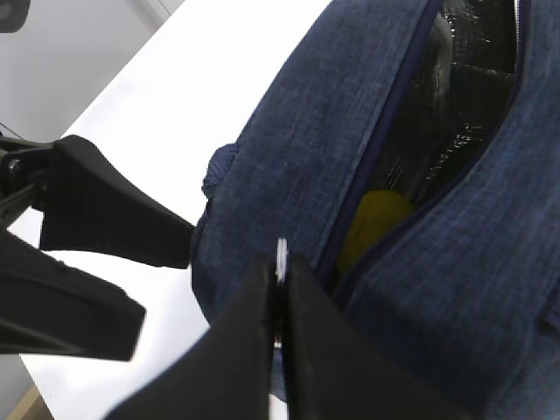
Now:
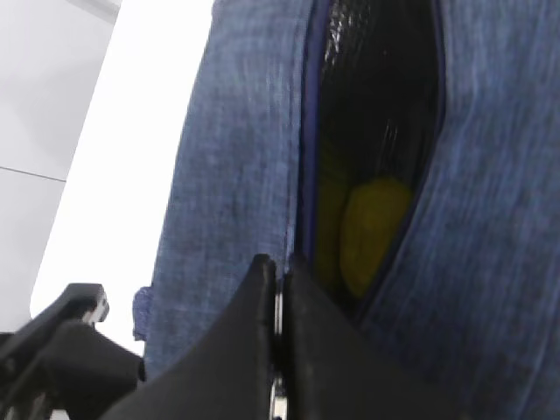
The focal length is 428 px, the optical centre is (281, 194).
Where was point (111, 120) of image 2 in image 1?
[127, 101]
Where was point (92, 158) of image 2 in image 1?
[92, 129]
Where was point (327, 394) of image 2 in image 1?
on the gripper
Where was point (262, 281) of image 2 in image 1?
on the gripper
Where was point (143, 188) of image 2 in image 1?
[140, 165]
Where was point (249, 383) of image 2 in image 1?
on the gripper
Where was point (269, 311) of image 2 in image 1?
on the gripper
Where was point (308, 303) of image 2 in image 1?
on the gripper
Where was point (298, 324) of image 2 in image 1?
on the gripper
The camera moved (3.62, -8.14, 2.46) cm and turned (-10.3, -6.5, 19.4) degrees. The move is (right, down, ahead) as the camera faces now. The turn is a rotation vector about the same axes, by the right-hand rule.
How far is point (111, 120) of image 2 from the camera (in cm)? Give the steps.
In image 1: (127, 101)
Lens distortion: small
Without the rotation = (127, 101) rotated by (10.3, 6.5, -19.4) degrees = (139, 73)
Disparity in y = 73 - 120 = -47 px
Pixels from centre = 73 - 194 = -121 px
Depth = (focal length * move down - pixels from centre * move ahead) / disparity = (428 * (-8.14) - (-121) * 2.46) / (-47) = (-3483.92 - (-297.66)) / (-47) = -3186.26 / (-47) = 67.8 cm
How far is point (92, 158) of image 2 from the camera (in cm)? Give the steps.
In image 1: (92, 129)
Lens distortion: small
Without the rotation = (92, 129) rotated by (10.3, 6.5, -19.4) degrees = (119, 112)
Disparity in y = 112 - 158 = -46 px
Pixels from centre = 112 - 194 = -82 px
Depth = (focal length * move down - pixels from centre * move ahead) / disparity = (428 * (-8.14) - (-82) * 2.46) / (-46) = (-3483.92 - (-201.72)) / (-46) = -3282.2 / (-46) = 71.4 cm
